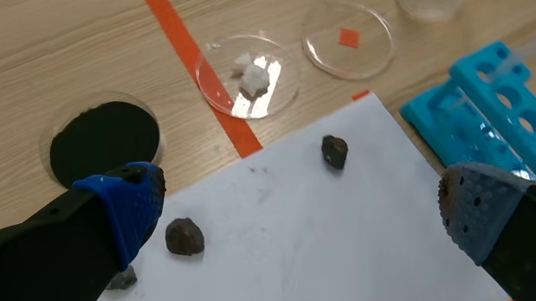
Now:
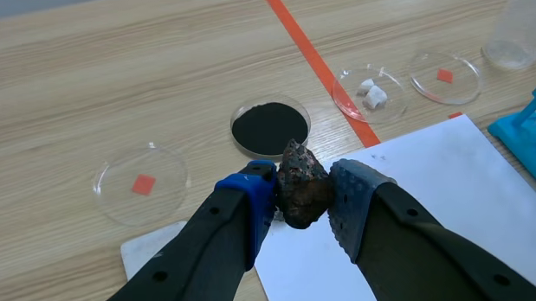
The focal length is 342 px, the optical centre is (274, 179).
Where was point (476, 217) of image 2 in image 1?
[383, 241]
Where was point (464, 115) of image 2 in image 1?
[372, 94]
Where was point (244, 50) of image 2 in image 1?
[70, 19]
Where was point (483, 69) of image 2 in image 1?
[397, 24]
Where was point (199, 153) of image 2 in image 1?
[0, 197]
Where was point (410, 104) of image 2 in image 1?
[304, 84]
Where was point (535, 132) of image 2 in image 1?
[455, 115]
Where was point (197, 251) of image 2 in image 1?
on the gripper
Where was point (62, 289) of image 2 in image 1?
out of view
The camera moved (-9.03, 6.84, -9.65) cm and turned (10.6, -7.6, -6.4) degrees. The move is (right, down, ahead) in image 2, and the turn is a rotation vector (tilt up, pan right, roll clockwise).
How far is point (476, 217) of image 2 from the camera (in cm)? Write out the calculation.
Same point in image 1: (383, 241)
Lens distortion: small
Without the rotation = (383, 241) rotated by (-10.6, 7.6, 6.4) degrees = (431, 331)
Shift in y = 331 - 217 = 114 px
Pixels from centre = 331 - 179 = 152 px
Depth = (focal length · move down - pixels from centre · move ahead) / shift = (342 · 6.84 - 152 · (-9.65)) / 114 = (2339.28 - (-1466.8)) / 114 = 3806.08 / 114 = 33.4 cm
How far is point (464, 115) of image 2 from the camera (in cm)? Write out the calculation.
Same point in image 1: (372, 94)
Lens distortion: small
Without the rotation = (372, 94) rotated by (-10.6, 7.6, 6.4) degrees = (426, 171)
Shift in y = 171 - 115 = 56 px
Pixels from centre = 171 - 179 = -8 px
Depth = (focal length · move down - pixels from centre · move ahead) / shift = (342 · 6.84 - (-8) · (-9.65)) / 56 = (2339.28 - 77.2) / 56 = 2262.08 / 56 = 40.4 cm
